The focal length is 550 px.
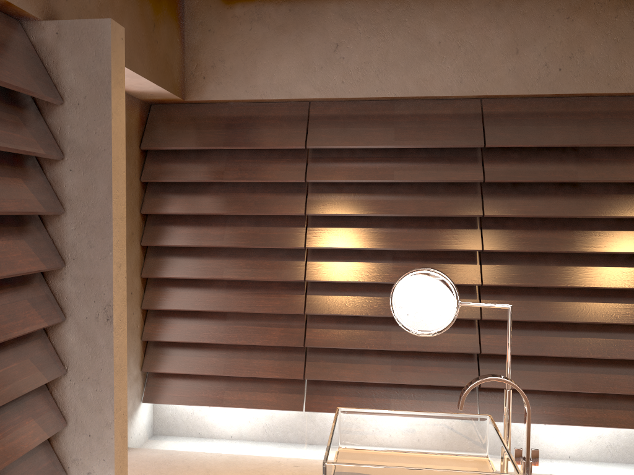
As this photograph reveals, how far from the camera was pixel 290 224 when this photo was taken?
10.5 feet

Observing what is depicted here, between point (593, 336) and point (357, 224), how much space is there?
56.2 inches

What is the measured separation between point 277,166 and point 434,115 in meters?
0.94

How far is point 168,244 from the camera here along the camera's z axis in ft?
10.6

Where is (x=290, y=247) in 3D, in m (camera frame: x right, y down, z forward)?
(-0.15, 0.06, 3.14)

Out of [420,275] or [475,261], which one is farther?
[475,261]

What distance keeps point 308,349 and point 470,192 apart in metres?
1.30

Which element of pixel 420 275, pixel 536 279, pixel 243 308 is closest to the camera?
pixel 420 275

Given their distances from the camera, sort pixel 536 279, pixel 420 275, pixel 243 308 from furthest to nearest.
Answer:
pixel 243 308, pixel 536 279, pixel 420 275

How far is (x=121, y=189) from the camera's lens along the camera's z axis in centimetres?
197

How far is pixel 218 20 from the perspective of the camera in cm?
320

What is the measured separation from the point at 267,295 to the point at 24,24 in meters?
1.84

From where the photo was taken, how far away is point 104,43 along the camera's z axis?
188cm

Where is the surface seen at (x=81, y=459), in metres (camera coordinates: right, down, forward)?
(-0.84, 0.79, 1.96)

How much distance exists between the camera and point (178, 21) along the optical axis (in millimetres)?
3131

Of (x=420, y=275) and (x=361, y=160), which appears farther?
(x=361, y=160)

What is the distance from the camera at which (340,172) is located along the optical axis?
310cm

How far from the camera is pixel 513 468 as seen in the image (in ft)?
3.82

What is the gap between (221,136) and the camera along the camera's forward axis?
3.19 meters

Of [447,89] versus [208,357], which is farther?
[208,357]

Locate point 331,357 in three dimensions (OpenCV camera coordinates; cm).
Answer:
(8, 70, 319)

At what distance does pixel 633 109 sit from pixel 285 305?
86.3 inches

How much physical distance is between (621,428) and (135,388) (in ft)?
8.91
